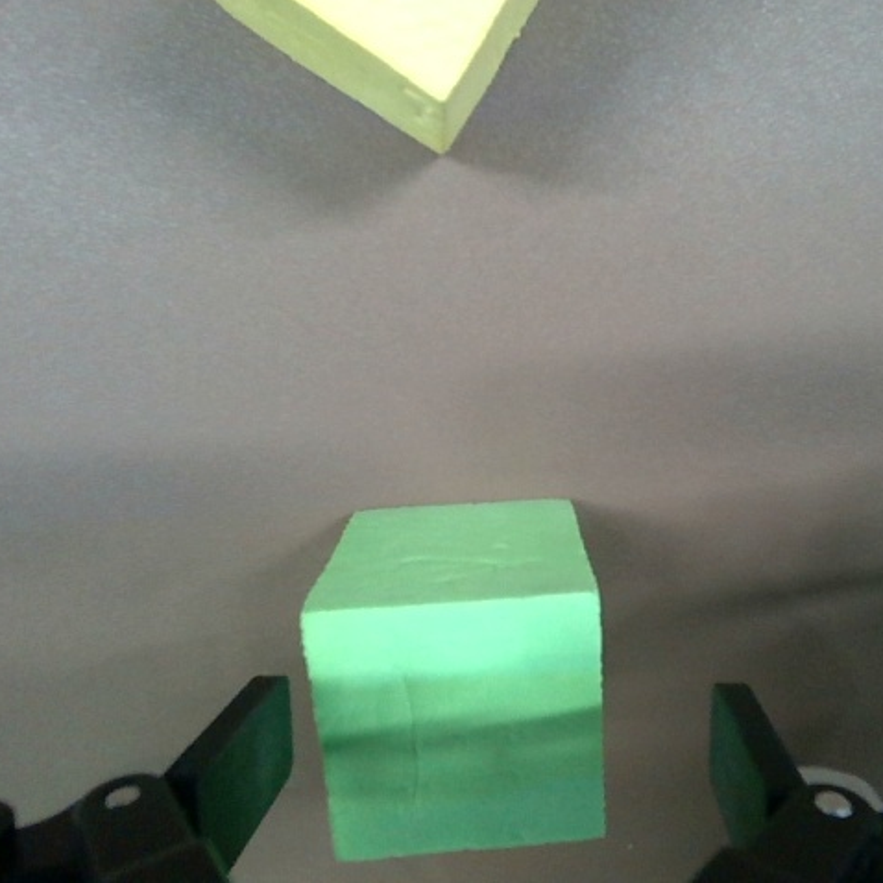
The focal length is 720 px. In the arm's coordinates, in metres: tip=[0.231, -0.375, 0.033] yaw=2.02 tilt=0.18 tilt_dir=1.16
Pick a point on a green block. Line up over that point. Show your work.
Green block: at (453, 638)
Going straight down, the gripper lands at: (502, 718)
Offset right in the image ≈ -0.010 m
Offset up in the image ≈ 0.028 m
Image right, in the arm's axes = (cos(yaw), sin(yaw)) = (cos(2.02), sin(2.02)) = (-0.434, 0.901)
Image up, in the arm's axes = (-sin(yaw), cos(yaw)) = (-0.901, -0.434)
Move = offset right × image right + offset up × image up = -0.010 × (-0.434, 0.901) + 0.028 × (-0.901, -0.434) = (-0.021, -0.021) m
Target = tip + move = (0.231, -0.375) + (-0.021, -0.021) = (0.210, -0.396) m
Length of the move = √((-0.021)² + (-0.021)²) = 0.030 m
Lined up before moving (within 0.02 m)? 0.030 ≥ 0.02, so no
